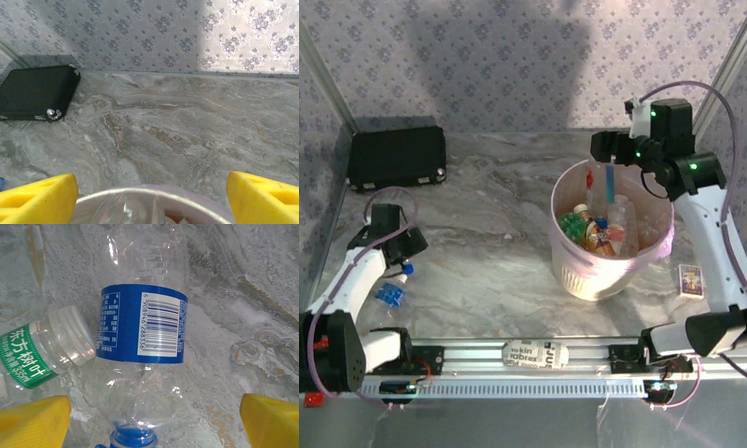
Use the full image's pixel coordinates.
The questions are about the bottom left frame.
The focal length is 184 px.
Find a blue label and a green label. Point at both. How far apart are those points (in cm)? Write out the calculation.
Blue label: pixel (140, 322), depth ≈ 9.6 cm
Green label: pixel (28, 352), depth ≈ 10.5 cm
Difference across the image ≈ 6.7 cm
Depth difference = 10.5 - 9.6 = 0.9 cm
Distance = √(difference across the image² + depth difference²) = √(6.7² + 0.9²) = 6.8 cm
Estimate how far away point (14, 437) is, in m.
0.058
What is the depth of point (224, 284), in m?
0.162
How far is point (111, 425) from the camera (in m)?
0.152
